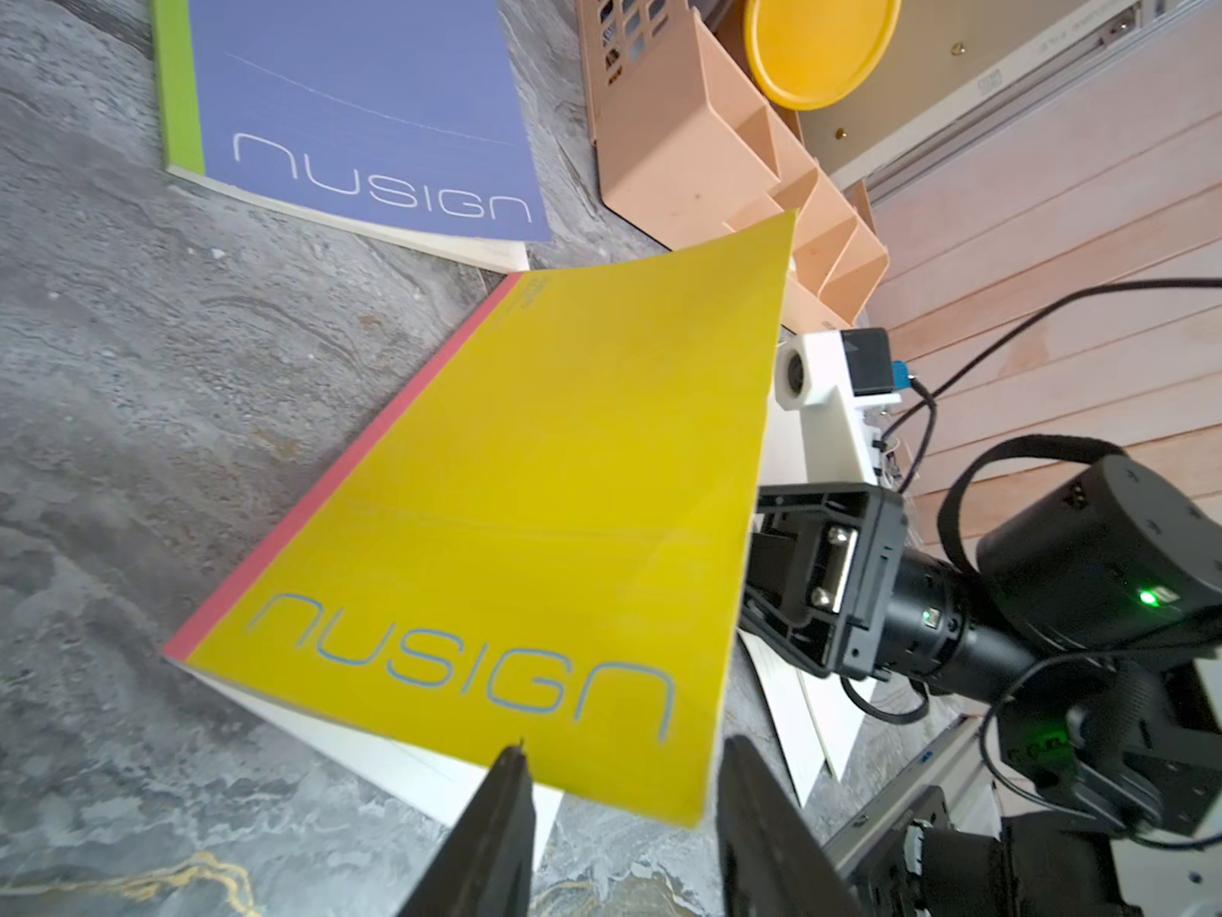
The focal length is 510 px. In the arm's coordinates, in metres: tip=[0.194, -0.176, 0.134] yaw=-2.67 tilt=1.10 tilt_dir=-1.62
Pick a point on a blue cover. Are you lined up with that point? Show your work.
Blue cover: at (357, 100)
Spot straight below the gripper: (379, 738)
Error right in the image ≈ -0.058 m
Error up in the image ≈ 0.242 m
Image right, in the arm's axes = (cos(yaw), sin(yaw)) = (cos(-2.67), sin(-2.67)) = (-0.891, -0.454)
Image up, in the arm's axes = (-sin(yaw), cos(yaw)) = (0.454, -0.891)
Move = error right × image right + error up × image up = -0.058 × (-0.891, -0.454) + 0.242 × (0.454, -0.891) = (0.162, -0.189) m
Goal = tip + move = (0.194, -0.176) + (0.162, -0.189) = (0.356, -0.365) m
Length of the move = √(0.162² + (-0.189)²) = 0.249 m
Lined up (within 0.02 m)? 0.249 ≥ 0.02, so no
